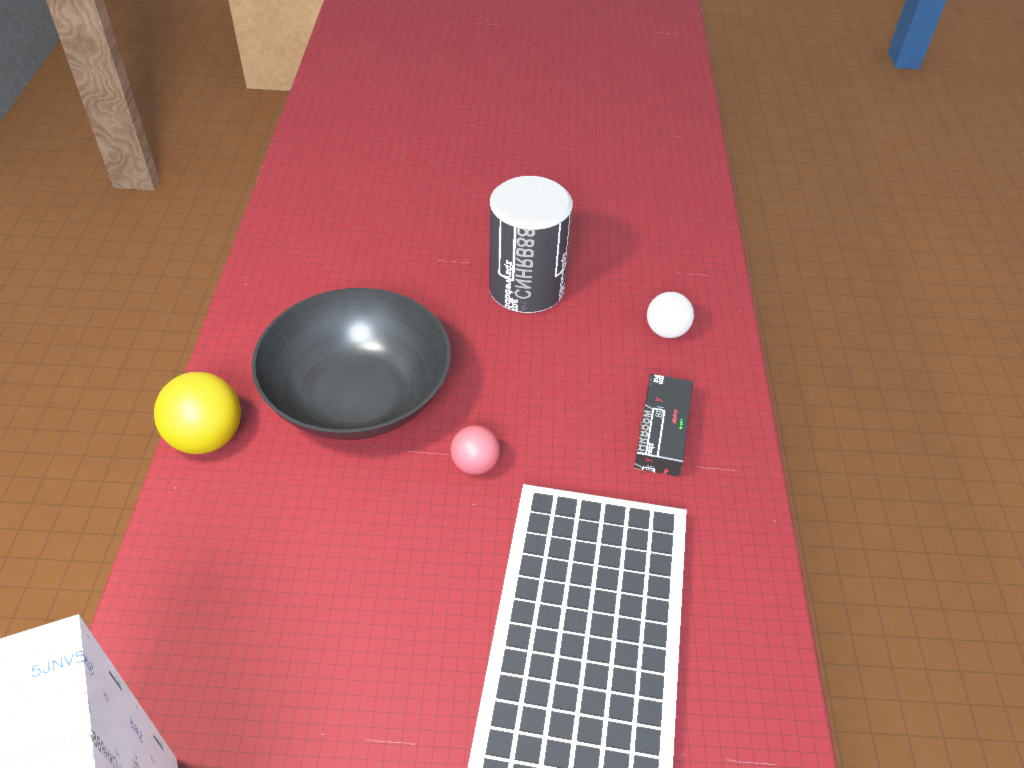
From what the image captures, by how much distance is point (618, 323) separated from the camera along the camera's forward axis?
885 millimetres

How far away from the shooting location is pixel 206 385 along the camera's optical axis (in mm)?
736

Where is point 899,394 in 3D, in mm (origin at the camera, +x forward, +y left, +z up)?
(1667, -692, -19)

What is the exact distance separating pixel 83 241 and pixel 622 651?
5.296ft

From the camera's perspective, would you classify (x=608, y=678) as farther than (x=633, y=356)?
No

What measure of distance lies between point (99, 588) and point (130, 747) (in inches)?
38.49

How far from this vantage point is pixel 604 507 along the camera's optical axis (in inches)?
28.77

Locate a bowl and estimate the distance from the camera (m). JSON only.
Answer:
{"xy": [351, 362], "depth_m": 0.837}

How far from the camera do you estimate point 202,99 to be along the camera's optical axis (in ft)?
7.29

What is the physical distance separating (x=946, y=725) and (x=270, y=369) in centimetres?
104.7

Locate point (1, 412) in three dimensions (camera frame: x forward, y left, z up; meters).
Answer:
(1.582, 0.866, -0.048)

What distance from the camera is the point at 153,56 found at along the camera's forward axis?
7.683 feet

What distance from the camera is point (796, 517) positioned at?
1.49 metres

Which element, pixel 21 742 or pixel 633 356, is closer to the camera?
pixel 21 742

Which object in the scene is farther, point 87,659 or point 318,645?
point 318,645

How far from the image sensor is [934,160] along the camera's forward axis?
84.37 inches

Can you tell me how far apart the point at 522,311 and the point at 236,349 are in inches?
10.46

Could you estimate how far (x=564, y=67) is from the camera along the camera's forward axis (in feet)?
3.89
